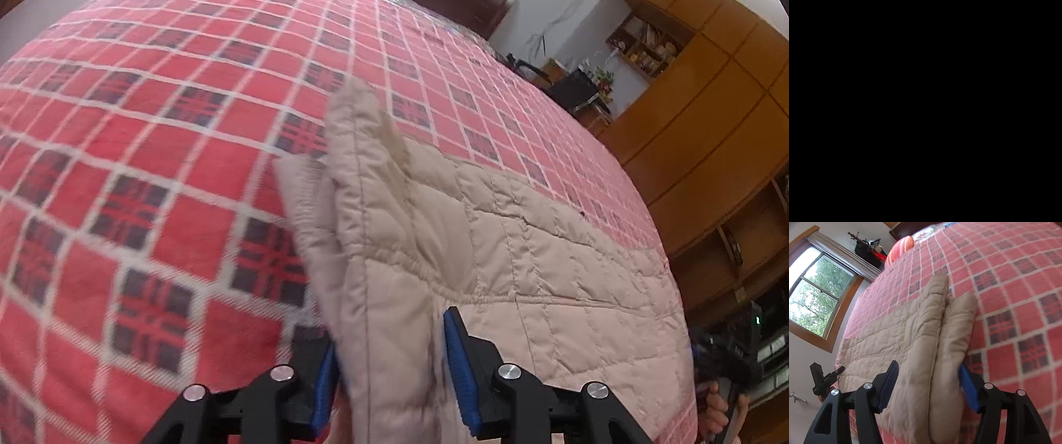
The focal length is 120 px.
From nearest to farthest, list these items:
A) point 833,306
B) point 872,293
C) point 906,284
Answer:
point 906,284
point 872,293
point 833,306

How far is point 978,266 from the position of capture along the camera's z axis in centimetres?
20.8

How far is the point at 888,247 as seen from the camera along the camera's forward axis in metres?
2.329

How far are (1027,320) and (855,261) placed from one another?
2473 millimetres

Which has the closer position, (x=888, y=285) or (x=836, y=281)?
(x=888, y=285)

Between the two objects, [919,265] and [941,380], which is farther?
[919,265]

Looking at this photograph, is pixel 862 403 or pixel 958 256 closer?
pixel 862 403

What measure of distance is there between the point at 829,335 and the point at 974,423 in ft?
6.174

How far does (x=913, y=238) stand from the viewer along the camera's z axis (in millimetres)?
1888

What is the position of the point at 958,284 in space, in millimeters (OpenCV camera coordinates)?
(66, -99, 223)

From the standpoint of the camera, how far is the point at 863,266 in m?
1.781

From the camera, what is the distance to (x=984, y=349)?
14.6 cm

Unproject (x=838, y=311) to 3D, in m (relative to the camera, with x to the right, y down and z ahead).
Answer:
(-1.357, -0.337, 1.488)

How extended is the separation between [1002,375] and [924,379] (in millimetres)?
96

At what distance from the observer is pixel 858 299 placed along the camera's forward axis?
3.117 ft

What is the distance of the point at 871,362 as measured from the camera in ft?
0.821

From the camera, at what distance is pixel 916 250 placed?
1.625 ft

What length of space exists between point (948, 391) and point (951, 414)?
2.6 centimetres

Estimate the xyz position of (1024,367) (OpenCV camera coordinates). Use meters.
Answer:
(0.119, 0.042, 0.102)

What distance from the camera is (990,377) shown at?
4.97 inches

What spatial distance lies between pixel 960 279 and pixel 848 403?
0.859 ft

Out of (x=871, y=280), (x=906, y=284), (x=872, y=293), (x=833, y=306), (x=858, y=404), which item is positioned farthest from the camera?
(x=871, y=280)

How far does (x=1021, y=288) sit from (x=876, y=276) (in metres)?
2.377
